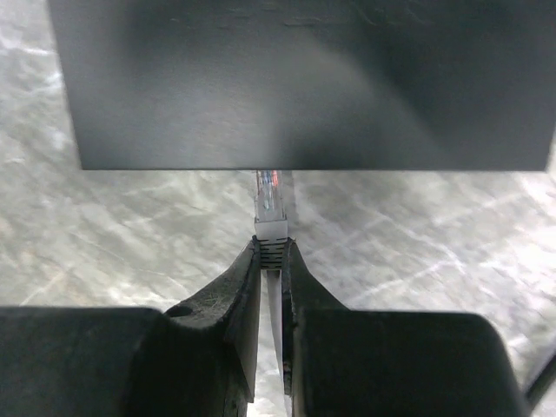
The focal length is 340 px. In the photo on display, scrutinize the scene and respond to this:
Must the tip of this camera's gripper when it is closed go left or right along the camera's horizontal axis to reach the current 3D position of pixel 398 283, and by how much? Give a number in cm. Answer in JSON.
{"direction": "right", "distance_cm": 5.6}

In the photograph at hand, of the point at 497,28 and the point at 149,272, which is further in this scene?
the point at 149,272

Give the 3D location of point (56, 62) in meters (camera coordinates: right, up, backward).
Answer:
(-0.091, 0.058, -0.135)

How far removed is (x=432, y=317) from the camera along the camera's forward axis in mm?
33

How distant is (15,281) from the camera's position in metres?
0.171

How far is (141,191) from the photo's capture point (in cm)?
15.0

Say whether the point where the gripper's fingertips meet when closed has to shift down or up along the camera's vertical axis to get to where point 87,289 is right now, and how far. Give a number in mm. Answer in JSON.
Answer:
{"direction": "down", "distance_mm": 23}

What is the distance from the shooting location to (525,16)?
101 millimetres

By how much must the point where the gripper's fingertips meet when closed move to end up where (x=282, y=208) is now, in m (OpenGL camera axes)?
(0.005, 0.018, 0.007)

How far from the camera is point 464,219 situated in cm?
14.1

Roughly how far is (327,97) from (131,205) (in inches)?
3.87

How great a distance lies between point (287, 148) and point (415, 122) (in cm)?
4.3

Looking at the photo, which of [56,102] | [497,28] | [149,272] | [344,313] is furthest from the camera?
[149,272]

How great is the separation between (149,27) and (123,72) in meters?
0.018

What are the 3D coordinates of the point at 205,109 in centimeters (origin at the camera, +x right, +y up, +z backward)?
(-2.7, 3.3, -11.6)

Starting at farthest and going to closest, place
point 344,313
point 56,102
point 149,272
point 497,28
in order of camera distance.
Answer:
1. point 149,272
2. point 56,102
3. point 497,28
4. point 344,313

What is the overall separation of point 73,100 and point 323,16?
0.299ft

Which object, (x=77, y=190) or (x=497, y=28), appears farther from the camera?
(x=77, y=190)

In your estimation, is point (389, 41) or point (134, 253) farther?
point (134, 253)

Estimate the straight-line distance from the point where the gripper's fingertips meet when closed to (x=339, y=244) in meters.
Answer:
0.029

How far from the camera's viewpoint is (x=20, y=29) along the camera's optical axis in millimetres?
132

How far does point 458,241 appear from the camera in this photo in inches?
5.69

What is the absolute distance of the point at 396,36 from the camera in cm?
10.5

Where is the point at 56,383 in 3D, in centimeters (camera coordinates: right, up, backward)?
(-2.0, -1.6, -3.0)

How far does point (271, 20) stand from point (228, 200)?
72mm

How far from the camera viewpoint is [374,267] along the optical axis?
151mm

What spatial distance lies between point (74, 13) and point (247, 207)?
91 millimetres
